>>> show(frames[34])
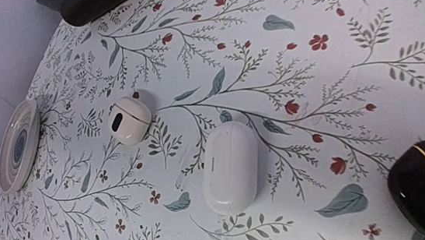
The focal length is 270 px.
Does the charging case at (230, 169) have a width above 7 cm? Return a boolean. False
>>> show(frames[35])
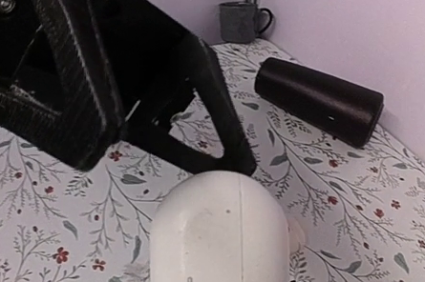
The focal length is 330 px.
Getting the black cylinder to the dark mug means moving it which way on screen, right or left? left
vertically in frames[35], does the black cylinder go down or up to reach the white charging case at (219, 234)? down
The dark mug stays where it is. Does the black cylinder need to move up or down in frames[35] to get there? up
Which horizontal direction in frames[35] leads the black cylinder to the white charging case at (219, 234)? left
